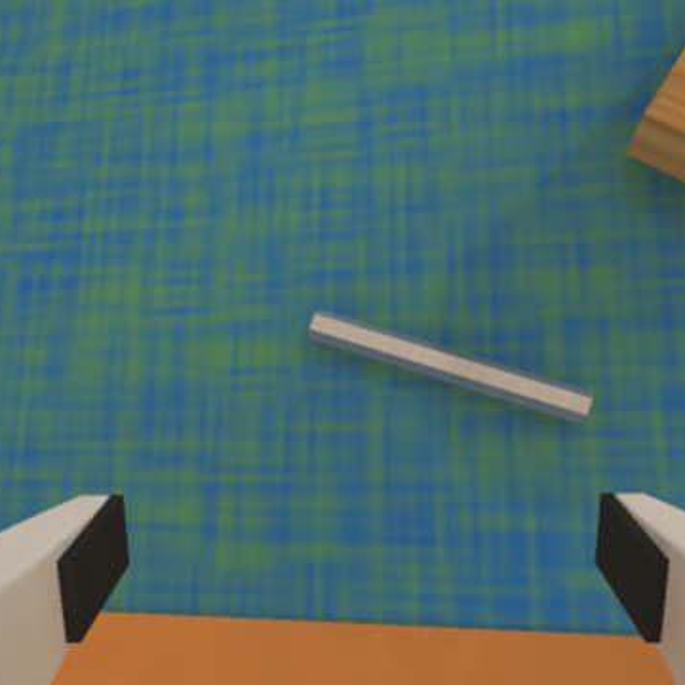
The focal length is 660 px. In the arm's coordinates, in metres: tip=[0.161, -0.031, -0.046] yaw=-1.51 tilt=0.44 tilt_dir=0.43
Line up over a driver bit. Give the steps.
Driver bit: pixel (453, 366)
Going straight down, the gripper lands at: (393, 511)
Error right in the picture ≈ 0.016 m
Error up in the picture ≈ 0.035 m
Picture right, in the arm's axes = (cos(yaw), sin(yaw)) = (cos(-1.51), sin(-1.51)) = (0.061, -0.998)
Picture up, in the arm's axes = (-sin(yaw), cos(yaw)) = (0.998, 0.061)
Move = error right × picture right + error up × picture up = 0.016 × (0.061, -0.998) + 0.035 × (0.998, 0.061) = (0.036, -0.014) m
Goal = tip + move = (0.161, -0.031) + (0.036, -0.014) = (0.197, -0.045) m
Length of the move = √(0.036² + (-0.014)²) = 0.039 m
Lined up before the move (within 0.02 m)? 0.039 ≥ 0.02, so no
